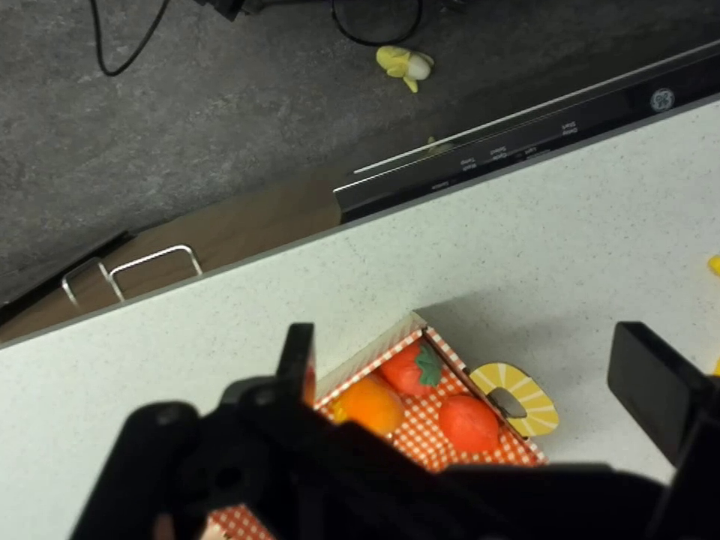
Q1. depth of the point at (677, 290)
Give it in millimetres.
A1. 512 millimetres.

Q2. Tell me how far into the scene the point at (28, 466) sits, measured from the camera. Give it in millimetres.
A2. Maybe 617 millimetres.

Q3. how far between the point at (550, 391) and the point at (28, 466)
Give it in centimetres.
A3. It comes to 57.8 centimetres.

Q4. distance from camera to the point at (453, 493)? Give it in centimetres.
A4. Estimated at 7.9 centimetres.

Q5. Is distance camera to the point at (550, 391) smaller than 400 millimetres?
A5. no

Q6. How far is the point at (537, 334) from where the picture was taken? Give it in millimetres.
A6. Close to 534 millimetres.

